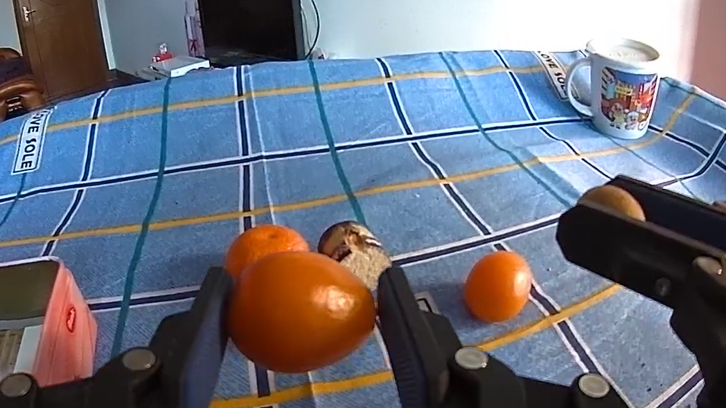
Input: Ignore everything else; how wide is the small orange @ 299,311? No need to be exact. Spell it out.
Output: four centimetres
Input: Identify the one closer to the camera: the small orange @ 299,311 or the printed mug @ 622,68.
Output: the small orange
